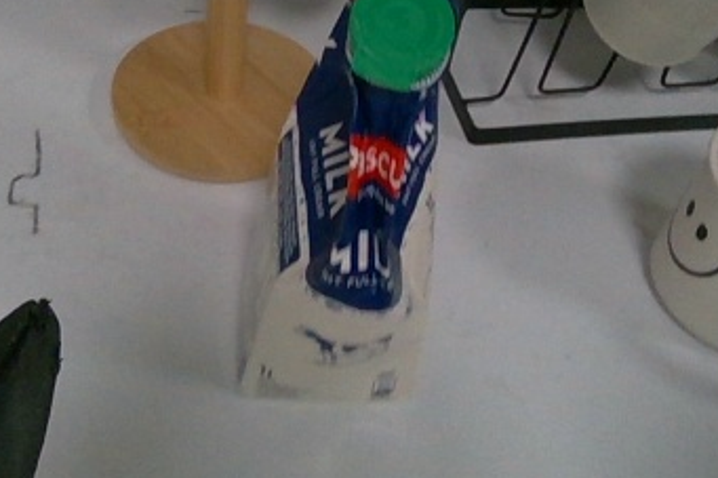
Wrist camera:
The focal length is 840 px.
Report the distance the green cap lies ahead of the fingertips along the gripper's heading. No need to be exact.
About 14 cm, forward only.
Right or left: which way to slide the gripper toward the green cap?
My answer: right.
